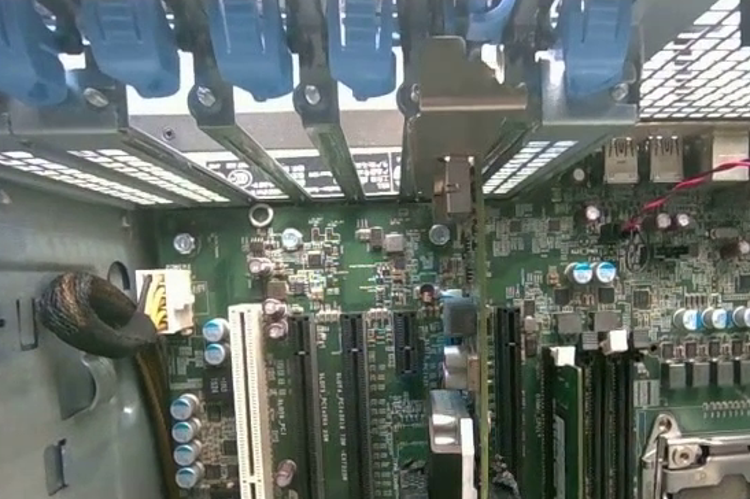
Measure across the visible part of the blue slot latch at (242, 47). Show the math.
Real size ≈ 1.2 cm
Opposite edges: (214, 54), (284, 38)
Size in the image = √((284 − 214)² + (54 − 38)²) = 72 px
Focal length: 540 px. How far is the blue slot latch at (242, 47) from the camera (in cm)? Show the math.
Distance from the camera = focal length × real size / size in the image = 540 × 1.2 / 72 = 9.0 cm
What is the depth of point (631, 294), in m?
0.222
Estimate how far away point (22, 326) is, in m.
0.143
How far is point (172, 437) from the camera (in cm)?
21.2
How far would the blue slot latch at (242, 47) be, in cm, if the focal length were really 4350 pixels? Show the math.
Distance from the camera = focal length × real size / size in the image = 4350 × 1.2 / 72 = 72.5 cm
